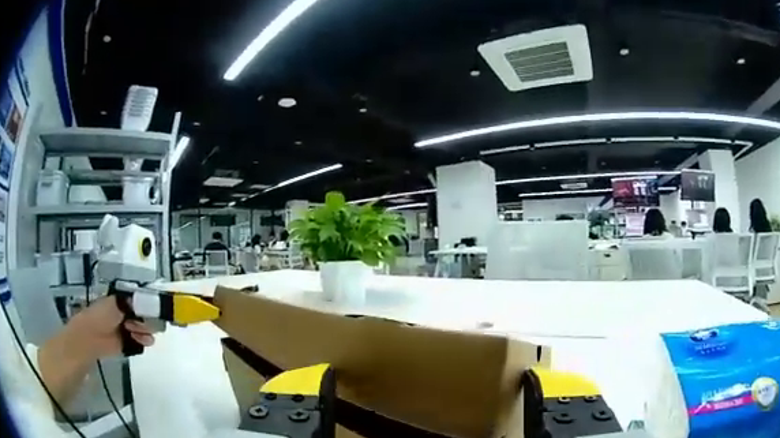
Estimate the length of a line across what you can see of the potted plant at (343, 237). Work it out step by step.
Actual size ≈ 27.3 cm
Edges: (322, 287), (357, 205)
Apparent size = √((357 - 322)² + (287 - 205)²) = 89 px
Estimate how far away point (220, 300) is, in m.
0.222
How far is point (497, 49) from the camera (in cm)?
196.8
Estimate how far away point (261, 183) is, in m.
4.961
